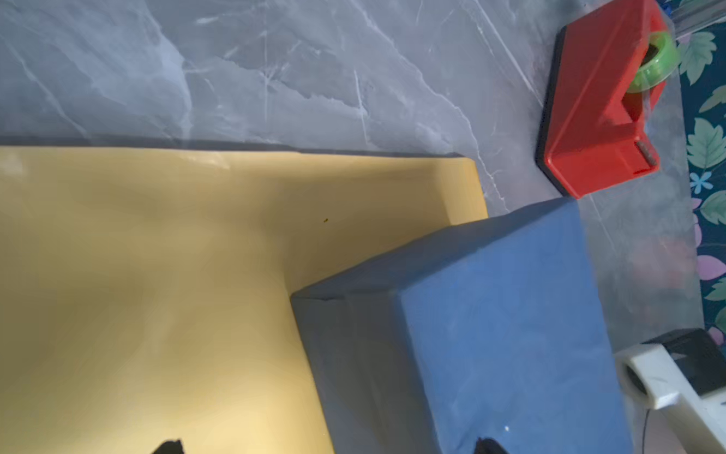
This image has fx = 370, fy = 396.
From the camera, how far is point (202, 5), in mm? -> 163 millimetres
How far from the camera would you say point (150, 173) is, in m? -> 0.140 metres
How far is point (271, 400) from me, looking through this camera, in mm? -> 156 millimetres
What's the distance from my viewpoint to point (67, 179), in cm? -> 12.3 centimetres
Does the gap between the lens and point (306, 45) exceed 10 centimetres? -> yes
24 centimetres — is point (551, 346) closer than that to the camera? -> yes
